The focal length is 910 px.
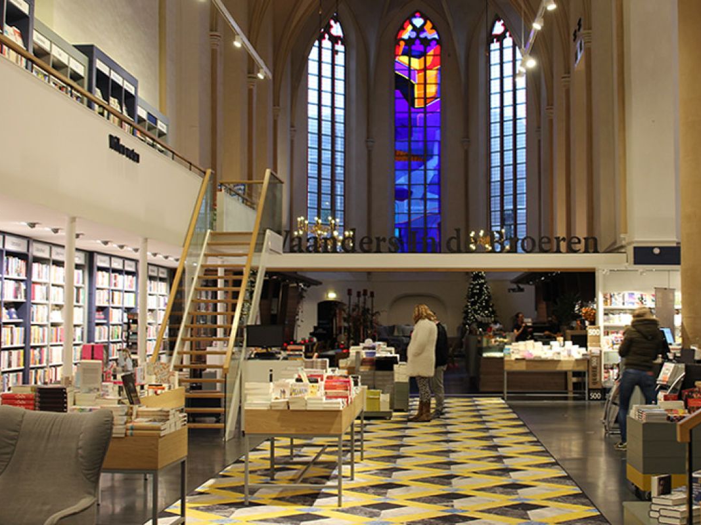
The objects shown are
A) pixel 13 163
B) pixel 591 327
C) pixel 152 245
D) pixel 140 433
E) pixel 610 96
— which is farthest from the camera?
pixel 610 96

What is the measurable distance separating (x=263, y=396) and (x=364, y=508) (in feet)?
4.05

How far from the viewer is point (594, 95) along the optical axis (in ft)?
69.3

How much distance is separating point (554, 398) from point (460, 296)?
1602 cm

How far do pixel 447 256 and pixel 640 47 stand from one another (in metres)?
5.64

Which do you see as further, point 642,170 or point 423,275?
point 423,275

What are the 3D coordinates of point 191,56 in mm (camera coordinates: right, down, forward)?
(-3269, -4251, 19150)

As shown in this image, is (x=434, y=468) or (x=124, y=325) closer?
(x=434, y=468)

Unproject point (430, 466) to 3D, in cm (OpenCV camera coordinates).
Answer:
(77, 196, 875)

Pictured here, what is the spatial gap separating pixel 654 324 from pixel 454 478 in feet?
9.16

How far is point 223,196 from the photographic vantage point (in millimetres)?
14210

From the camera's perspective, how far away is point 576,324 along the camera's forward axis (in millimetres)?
17887

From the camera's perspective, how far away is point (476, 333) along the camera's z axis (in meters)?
21.3

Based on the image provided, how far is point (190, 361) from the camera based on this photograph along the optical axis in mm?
12183

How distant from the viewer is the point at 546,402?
14.8m

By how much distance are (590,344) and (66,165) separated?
9.55 m

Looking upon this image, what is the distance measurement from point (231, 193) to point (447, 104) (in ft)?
63.5

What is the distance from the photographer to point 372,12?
1278 inches

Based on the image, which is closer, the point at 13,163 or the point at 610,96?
the point at 13,163

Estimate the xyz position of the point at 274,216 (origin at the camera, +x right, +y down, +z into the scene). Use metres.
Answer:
(-1.24, -0.77, 15.27)

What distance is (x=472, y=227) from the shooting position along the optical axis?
31626mm

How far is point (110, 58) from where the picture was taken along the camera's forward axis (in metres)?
13.8

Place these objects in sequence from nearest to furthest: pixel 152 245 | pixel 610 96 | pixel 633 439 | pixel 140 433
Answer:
pixel 140 433 < pixel 633 439 < pixel 152 245 < pixel 610 96
